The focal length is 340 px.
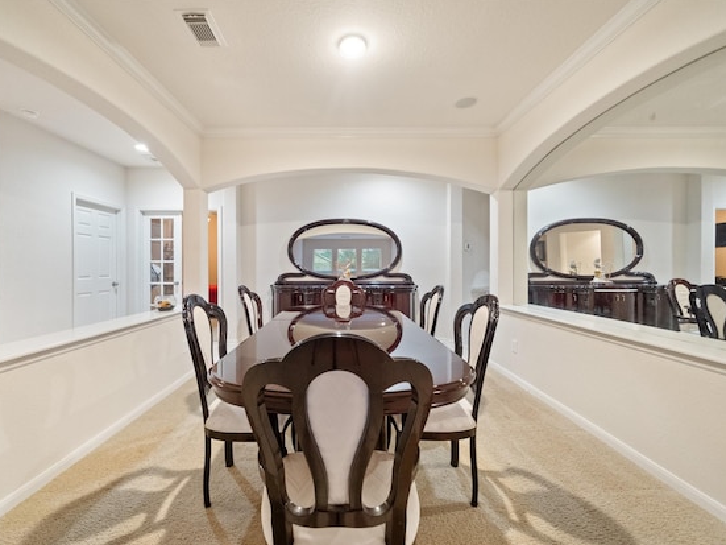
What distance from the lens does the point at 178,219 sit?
4.94 metres

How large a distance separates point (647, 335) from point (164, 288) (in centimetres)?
555

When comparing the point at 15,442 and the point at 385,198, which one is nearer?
the point at 15,442

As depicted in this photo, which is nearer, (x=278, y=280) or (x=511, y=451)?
(x=511, y=451)

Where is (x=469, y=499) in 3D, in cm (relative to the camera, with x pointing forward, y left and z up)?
(174, -53, -114)

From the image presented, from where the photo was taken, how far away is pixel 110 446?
6.85 feet

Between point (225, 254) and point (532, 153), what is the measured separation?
400 cm

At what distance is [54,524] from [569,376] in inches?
129

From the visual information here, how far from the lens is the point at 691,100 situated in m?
2.60

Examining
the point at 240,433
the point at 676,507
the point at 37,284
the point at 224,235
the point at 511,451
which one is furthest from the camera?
the point at 224,235

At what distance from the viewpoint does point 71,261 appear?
3875mm

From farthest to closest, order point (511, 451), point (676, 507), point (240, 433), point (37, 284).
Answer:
point (37, 284)
point (511, 451)
point (676, 507)
point (240, 433)

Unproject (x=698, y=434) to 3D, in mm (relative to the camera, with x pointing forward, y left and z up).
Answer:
(1809, -1667, -811)

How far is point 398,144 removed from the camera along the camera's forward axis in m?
3.66

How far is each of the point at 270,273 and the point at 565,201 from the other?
4396 millimetres

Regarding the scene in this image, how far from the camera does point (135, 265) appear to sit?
15.8 feet

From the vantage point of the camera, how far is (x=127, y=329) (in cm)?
243

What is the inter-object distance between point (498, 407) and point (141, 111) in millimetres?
3681

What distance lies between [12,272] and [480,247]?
5.81 metres

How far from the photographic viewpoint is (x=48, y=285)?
3534mm

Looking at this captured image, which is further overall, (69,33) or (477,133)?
(477,133)

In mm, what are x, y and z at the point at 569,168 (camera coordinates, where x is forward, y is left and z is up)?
(3690, -2127, 1078)

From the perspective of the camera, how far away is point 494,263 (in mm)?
3946
